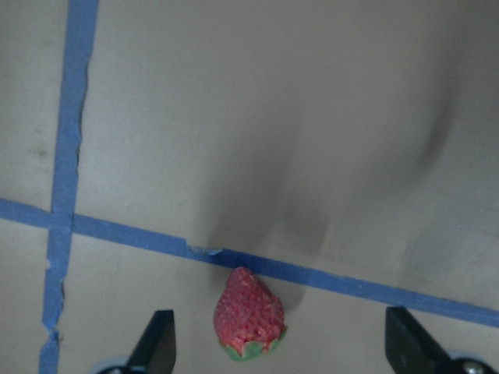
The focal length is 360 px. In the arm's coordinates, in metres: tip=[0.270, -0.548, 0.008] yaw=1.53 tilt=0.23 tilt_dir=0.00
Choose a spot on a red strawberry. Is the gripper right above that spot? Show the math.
Red strawberry: at (248, 319)
Where the gripper would land: (278, 318)
Gap right in the picture ~ -0.012 m
Gap up in the picture ~ 0.011 m
Picture right, in the arm's axes = (cos(yaw), sin(yaw)) = (cos(1.53), sin(1.53)) = (0.041, 0.999)
Picture up, in the arm's axes = (-sin(yaw), cos(yaw)) = (-0.999, 0.041)
Move = gap right * picture right + gap up * picture up = -0.012 * (0.041, 0.999) + 0.011 * (-0.999, 0.041) = (-0.011, -0.012) m
Target = tip + move = (0.270, -0.548) + (-0.011, -0.012) = (0.259, -0.560) m
Length of the move = sqrt((-0.011)**2 + (-0.012)**2) = 0.016 m
Lined up (within 0.02 m)? 0.016 < 0.02, so yes
